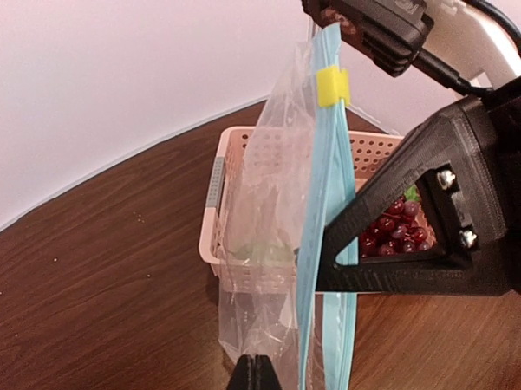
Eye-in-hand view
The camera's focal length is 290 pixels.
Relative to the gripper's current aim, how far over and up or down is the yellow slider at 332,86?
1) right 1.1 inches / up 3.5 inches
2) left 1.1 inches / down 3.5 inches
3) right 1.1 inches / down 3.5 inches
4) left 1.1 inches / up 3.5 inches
1
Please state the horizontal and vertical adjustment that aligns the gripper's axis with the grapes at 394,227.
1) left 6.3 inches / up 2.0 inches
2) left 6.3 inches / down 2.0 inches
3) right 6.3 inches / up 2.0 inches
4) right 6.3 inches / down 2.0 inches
4
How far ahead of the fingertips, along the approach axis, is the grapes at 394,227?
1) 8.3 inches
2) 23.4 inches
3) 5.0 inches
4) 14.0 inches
1
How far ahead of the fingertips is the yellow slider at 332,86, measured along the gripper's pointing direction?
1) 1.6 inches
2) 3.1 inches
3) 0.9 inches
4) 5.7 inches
1
